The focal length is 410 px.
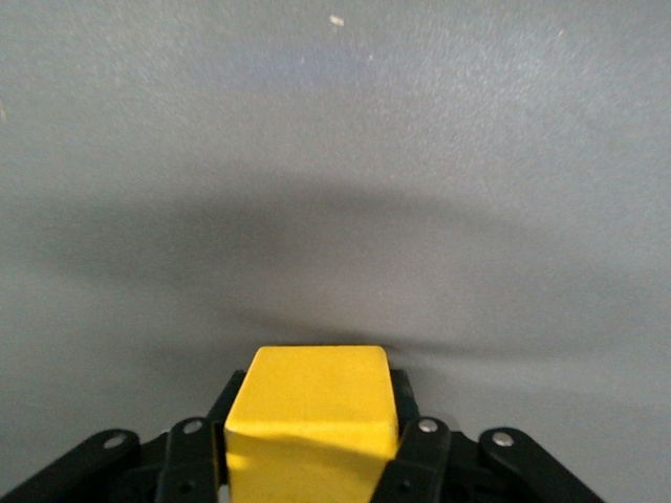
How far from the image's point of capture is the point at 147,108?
14.8 cm

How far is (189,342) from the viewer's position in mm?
167

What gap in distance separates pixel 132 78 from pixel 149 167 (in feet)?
0.105

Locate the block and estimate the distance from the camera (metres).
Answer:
(312, 414), 0.114 metres

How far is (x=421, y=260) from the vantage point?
157mm

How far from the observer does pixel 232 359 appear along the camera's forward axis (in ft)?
0.551

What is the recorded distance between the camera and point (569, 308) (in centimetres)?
15.9

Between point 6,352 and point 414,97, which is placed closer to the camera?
point 414,97

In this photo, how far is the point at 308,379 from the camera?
0.130m

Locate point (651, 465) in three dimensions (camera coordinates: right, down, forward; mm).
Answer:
(134, 91, 173)

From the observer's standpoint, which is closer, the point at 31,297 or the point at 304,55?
the point at 304,55

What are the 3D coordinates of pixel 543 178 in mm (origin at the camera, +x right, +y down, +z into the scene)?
(76, -28, 149)

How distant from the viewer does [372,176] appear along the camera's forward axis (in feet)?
0.494

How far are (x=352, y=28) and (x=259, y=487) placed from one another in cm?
14.9

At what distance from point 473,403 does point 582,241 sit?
7.8 centimetres

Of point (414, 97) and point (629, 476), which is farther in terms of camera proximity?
point (629, 476)

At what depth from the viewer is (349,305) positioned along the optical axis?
6.35 inches

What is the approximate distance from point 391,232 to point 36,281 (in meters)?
0.145
